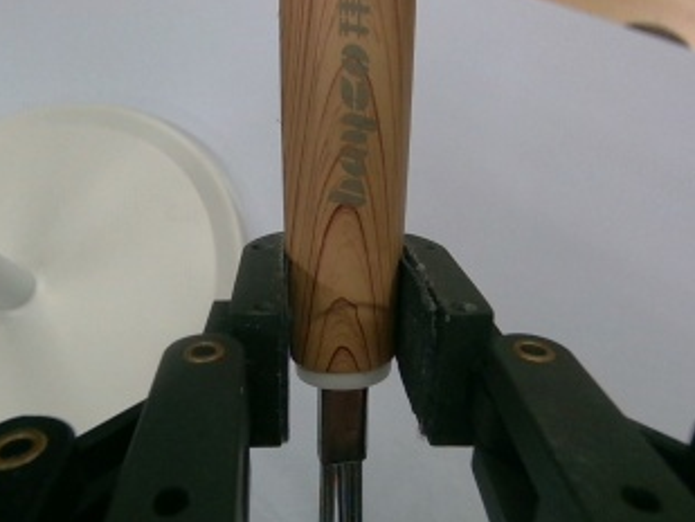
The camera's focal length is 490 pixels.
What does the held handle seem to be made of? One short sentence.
It seems to be made of wood.

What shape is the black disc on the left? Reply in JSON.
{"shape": "round", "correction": "the disc is white, not black"}

Determine whether point <372, 320> is positioned at a distance of less than 7 centimetres from the camera. (Y/N)
N.

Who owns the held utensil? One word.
Unknown

quick check: the whisk at pixel <347, 160> or point <556, 75> closer to cam?
The whisk at pixel <347, 160>.

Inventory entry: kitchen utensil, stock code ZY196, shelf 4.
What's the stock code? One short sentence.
The stock code is ZY196.

